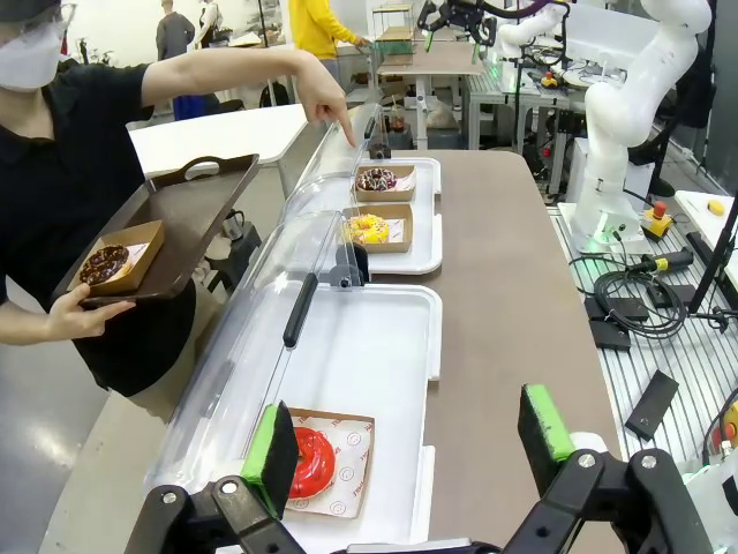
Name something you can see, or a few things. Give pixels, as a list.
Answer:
- red donut [308,461]

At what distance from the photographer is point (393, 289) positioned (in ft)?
2.194

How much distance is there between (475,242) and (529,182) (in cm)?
30.1

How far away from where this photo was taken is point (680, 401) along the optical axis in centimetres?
61.2

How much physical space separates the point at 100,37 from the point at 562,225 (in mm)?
4897

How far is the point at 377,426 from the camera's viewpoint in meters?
0.509

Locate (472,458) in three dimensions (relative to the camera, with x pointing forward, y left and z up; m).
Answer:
(0.465, -0.126, -0.213)

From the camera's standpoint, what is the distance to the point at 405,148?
260.0cm

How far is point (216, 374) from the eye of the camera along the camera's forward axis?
394mm

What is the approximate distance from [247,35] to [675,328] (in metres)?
4.438

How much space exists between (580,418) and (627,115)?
632mm

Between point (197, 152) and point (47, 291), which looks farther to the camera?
point (197, 152)

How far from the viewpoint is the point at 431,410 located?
524mm

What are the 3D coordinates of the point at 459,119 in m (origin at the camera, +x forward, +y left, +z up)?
(2.618, -0.614, 1.091)

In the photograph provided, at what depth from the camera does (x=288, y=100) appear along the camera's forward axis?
3.694 m

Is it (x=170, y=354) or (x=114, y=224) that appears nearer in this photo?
(x=114, y=224)

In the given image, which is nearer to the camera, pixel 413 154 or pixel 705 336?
pixel 705 336

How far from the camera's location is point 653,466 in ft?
0.262
